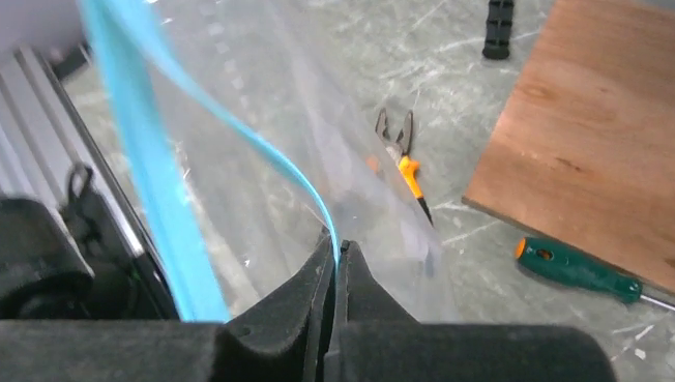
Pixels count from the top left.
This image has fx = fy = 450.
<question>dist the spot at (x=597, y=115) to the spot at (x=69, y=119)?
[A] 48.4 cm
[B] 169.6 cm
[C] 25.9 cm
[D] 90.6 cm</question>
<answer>[A]</answer>
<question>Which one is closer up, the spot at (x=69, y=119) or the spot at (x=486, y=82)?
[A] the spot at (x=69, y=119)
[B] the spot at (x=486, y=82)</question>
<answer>[B]</answer>
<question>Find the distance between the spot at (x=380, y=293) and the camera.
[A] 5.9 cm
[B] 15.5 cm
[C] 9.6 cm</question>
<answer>[C]</answer>
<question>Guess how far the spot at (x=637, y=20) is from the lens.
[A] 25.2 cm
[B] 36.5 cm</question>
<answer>[B]</answer>
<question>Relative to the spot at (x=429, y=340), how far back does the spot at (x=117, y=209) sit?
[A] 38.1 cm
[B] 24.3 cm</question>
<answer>[A]</answer>
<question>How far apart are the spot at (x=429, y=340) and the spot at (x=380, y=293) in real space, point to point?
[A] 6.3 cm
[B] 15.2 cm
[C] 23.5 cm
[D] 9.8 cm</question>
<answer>[A]</answer>
